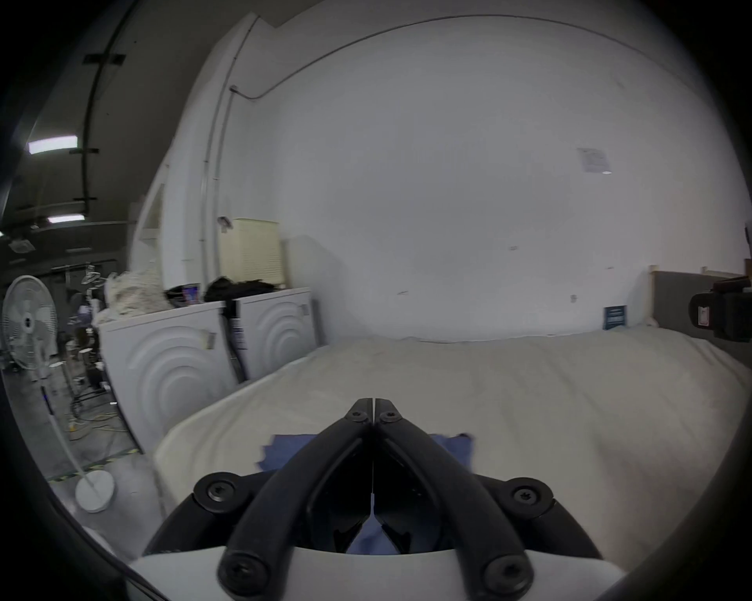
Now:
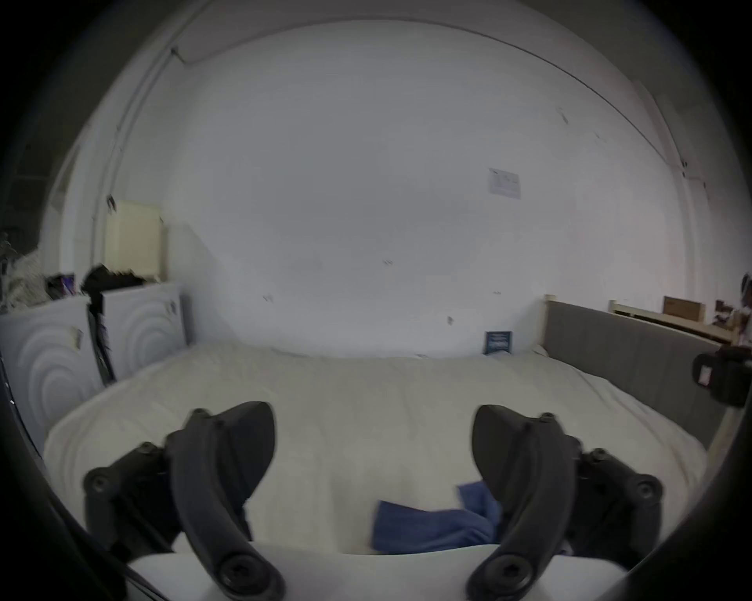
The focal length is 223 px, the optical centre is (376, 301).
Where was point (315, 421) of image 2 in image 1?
[487, 390]
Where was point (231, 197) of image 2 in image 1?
[350, 205]
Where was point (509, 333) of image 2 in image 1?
[624, 307]
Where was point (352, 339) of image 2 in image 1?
[487, 325]
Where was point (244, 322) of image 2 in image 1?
[379, 318]
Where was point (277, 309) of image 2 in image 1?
[412, 302]
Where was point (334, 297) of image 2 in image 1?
[468, 285]
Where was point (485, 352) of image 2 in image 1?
[605, 328]
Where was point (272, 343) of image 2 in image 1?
[408, 335]
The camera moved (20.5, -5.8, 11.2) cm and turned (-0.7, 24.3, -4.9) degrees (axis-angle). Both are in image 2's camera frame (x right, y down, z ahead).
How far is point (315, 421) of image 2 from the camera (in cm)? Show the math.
Match in image 1: (487, 390)
Lens distortion: too large to triangulate
Depth by eye ~ 54.2 cm
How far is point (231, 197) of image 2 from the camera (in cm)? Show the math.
Match in image 1: (350, 205)
Lens distortion: too large to triangulate
Depth by eye ~ 105.8 cm
